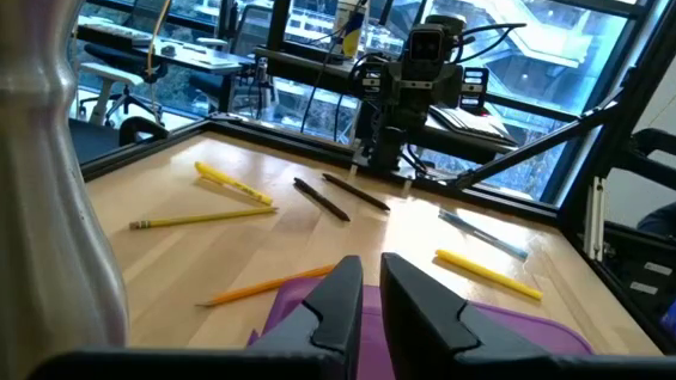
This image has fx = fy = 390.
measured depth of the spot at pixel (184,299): 33.6cm
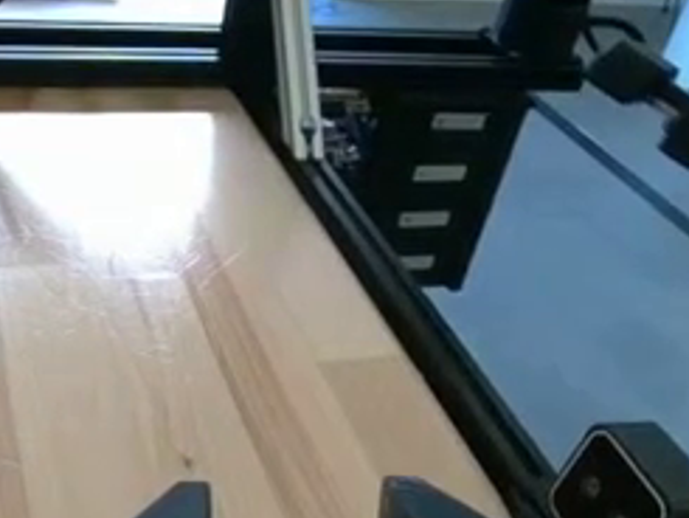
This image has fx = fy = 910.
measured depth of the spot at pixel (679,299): 251.3cm
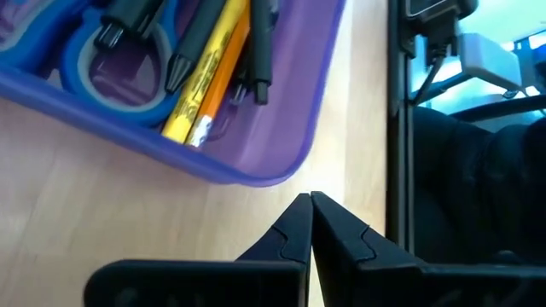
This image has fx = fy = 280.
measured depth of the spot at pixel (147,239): 11.1cm
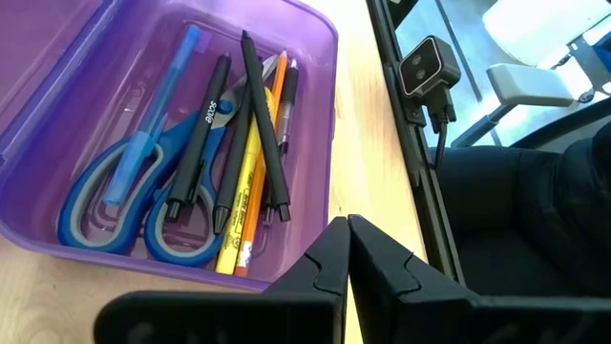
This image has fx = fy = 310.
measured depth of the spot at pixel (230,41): 25.2cm
